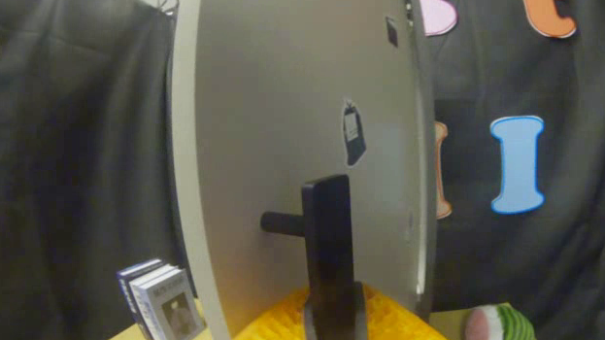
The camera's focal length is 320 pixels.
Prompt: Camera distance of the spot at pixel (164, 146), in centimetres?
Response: 110.1 cm

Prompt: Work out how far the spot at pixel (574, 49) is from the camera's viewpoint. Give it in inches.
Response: 22.8 in

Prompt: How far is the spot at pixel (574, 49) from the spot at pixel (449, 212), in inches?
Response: 26.4 in

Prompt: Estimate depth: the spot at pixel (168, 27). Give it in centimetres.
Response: 109.9 cm

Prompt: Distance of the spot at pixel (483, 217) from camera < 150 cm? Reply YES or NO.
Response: YES

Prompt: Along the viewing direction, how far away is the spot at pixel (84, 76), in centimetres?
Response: 78.7 cm

